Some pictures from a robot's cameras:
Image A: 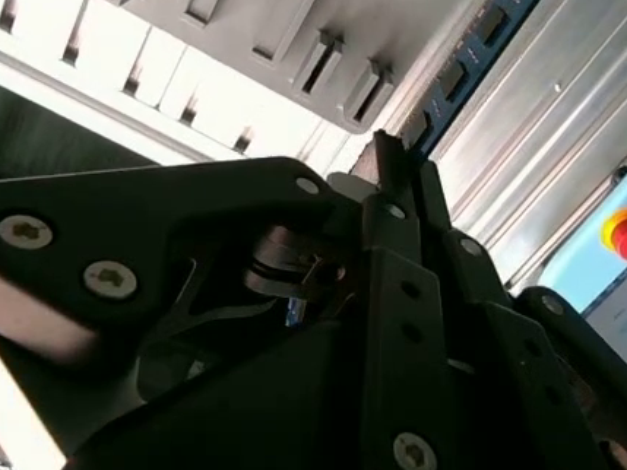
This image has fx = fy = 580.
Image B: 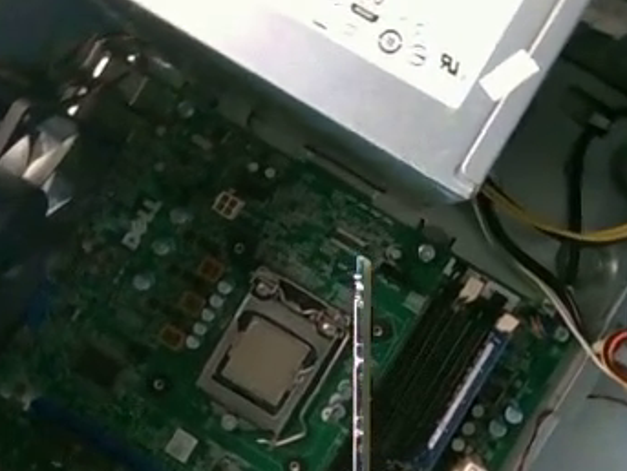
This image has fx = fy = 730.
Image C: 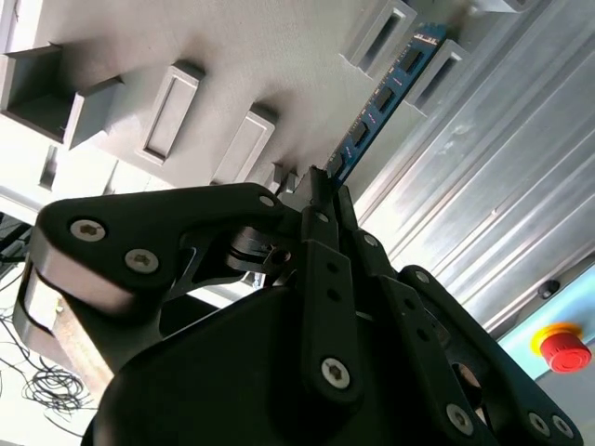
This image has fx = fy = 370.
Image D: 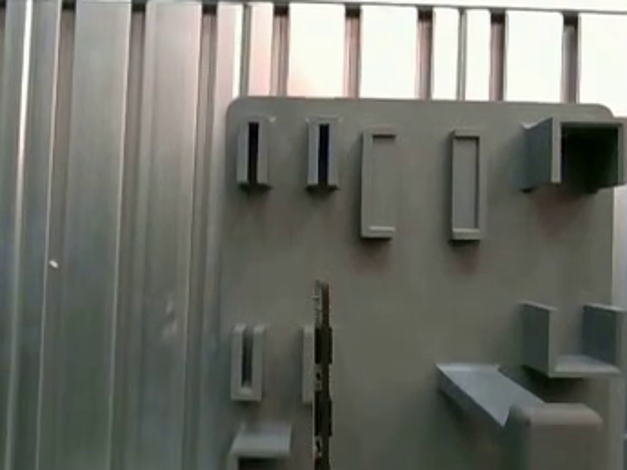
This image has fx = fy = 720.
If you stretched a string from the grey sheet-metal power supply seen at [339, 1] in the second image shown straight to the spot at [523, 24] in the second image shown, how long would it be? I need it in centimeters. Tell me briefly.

5.1 centimetres or so.

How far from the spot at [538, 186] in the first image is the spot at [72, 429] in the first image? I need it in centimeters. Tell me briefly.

I get 39.1 centimetres.

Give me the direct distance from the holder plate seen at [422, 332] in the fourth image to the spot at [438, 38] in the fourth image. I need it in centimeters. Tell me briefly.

It comes to 16.0 centimetres.

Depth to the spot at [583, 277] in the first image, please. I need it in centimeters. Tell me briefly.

Close to 41.1 centimetres.

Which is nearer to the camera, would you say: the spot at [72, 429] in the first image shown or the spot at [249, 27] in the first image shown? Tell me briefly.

Should be the spot at [72, 429] in the first image shown.

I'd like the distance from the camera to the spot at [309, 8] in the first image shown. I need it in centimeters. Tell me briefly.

Estimated at 33.0 centimetres.

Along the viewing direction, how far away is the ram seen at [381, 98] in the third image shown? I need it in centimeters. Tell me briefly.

It's 15.5 centimetres away.

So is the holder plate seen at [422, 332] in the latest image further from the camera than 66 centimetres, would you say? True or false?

false

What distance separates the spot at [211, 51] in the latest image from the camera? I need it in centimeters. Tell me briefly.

Roughly 39.6 centimetres.

